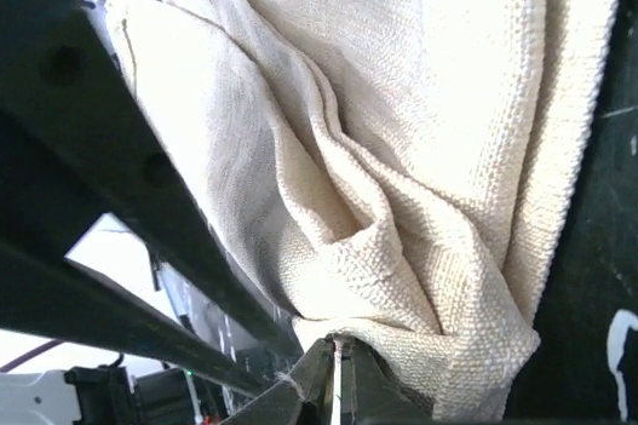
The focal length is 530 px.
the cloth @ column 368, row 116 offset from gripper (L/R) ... 0.9 cm right
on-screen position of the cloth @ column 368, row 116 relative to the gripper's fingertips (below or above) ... above
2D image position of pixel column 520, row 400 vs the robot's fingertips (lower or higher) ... lower
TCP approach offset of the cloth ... 1.9 cm
